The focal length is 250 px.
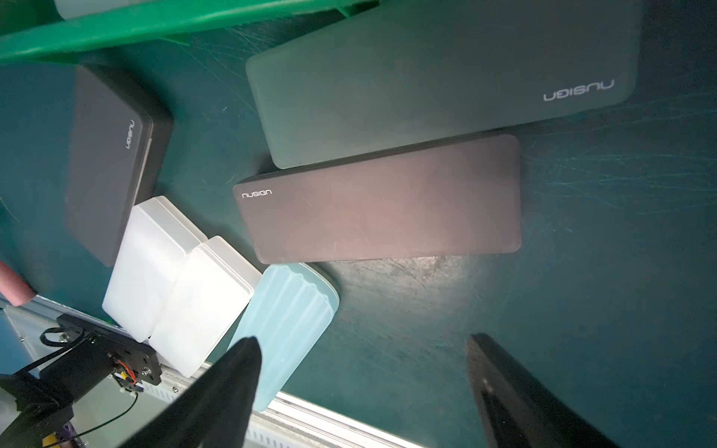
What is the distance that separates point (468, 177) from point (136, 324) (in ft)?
1.324

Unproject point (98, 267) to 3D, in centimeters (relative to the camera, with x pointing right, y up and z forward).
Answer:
(-34.6, -6.7, 33.5)

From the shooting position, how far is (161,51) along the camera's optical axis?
201mm

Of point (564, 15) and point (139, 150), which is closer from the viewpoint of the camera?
point (564, 15)

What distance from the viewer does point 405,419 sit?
0.269 meters

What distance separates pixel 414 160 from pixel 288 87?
8.9 cm

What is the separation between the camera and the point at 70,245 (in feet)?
1.102

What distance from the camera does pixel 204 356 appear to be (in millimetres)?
292

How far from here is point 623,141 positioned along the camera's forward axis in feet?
0.464

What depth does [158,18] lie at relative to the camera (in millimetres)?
130

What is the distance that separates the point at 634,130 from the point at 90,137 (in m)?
0.397

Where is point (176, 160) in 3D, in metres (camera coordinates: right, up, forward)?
(-0.169, 0.047, 0.235)

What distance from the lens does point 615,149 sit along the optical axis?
0.144m

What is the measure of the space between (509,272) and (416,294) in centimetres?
7.2

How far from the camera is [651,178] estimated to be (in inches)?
5.65

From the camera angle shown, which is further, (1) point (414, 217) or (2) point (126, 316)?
(2) point (126, 316)

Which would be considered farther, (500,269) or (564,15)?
(500,269)
